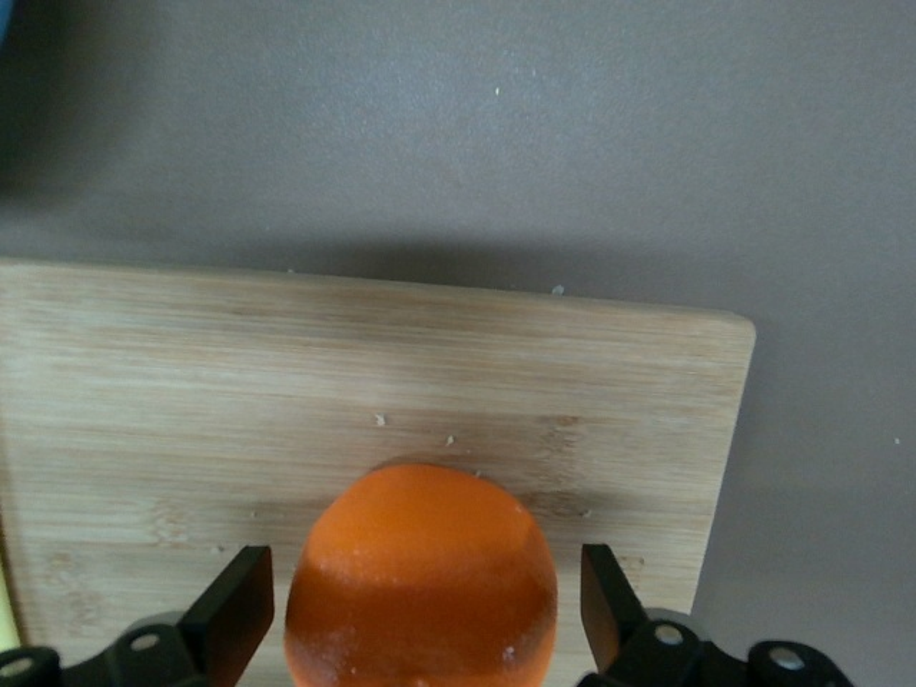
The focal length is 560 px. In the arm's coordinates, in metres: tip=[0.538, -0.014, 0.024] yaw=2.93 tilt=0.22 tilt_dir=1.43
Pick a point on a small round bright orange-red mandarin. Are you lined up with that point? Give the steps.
Small round bright orange-red mandarin: at (424, 583)
Spot straight below the gripper: (427, 559)
Gap right in the picture ≈ 0.001 m
Gap up in the picture ≈ 0.016 m, after correcting for the viewing angle (in raw pixels, the point is below the landing spot)
Picture right, in the arm's axes = (cos(yaw), sin(yaw)) = (cos(2.93), sin(2.93)) = (-0.978, 0.210)
Picture up, in the arm's axes = (-sin(yaw), cos(yaw)) = (-0.210, -0.978)
Move = gap right * picture right + gap up * picture up = 0.001 * (-0.978, 0.210) + 0.016 * (-0.210, -0.978) = (-0.004, -0.015) m
New position = tip + move = (0.538, -0.014) + (-0.004, -0.015) = (0.534, -0.029) m
Distance to move = sqrt((-0.004)^2 + (-0.015)^2) = 0.016 m
Lined up (within 0.02 m)? 0.016 < 0.02, so yes
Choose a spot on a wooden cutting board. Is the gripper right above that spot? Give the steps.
Wooden cutting board: at (189, 411)
Spot straight below the gripper: (427, 559)
Gap right in the picture ≈ -0.072 m
Gap up in the picture ≈ 0.041 m
Picture right, in the arm's axes = (cos(yaw), sin(yaw)) = (cos(2.93), sin(2.93)) = (-0.978, 0.210)
Picture up, in the arm's axes = (-sin(yaw), cos(yaw)) = (-0.210, -0.978)
Move = gap right * picture right + gap up * picture up = -0.072 * (-0.978, 0.210) + 0.041 * (-0.210, -0.978) = (0.062, -0.055) m
New position = tip + move = (0.538, -0.014) + (0.062, -0.055) = (0.600, -0.069) m
Distance to move = sqrt(0.062^2 + (-0.055)^2) = 0.083 m
Lined up (within 0.02 m)? 0.083 >= 0.02, so no
